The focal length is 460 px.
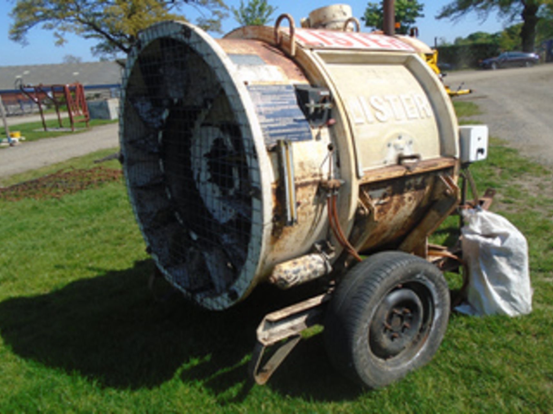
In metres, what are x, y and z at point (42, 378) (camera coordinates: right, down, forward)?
(-1.58, 1.17, 3.15)

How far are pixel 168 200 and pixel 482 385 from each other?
2.59 metres

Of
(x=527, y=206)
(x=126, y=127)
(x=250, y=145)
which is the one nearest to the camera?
(x=250, y=145)

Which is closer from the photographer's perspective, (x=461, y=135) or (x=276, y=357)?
(x=276, y=357)

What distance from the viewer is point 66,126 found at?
22791 millimetres

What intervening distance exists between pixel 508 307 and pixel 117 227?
4.91 meters

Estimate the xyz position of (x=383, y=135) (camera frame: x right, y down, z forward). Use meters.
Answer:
(0.71, -0.48, 3.02)

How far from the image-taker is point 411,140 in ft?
10.4

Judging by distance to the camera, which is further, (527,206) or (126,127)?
(527,206)

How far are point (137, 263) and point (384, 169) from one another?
3.21 m

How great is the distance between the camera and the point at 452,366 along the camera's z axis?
9.93 ft

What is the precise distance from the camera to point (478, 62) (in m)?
45.9

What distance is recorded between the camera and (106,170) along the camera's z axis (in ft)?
32.9

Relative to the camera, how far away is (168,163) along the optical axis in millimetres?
3598

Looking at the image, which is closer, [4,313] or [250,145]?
[250,145]

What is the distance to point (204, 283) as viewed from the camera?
3.26 meters

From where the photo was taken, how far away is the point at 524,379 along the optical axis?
9.34ft

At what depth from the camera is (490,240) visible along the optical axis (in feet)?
11.1

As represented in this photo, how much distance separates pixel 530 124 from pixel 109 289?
11.5 metres

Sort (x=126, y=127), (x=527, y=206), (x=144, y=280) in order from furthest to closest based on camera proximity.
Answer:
(x=527, y=206), (x=144, y=280), (x=126, y=127)

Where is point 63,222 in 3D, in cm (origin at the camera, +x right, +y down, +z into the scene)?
(-311, 22, 680)

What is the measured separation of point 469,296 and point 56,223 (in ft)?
18.6

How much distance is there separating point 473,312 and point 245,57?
258 cm
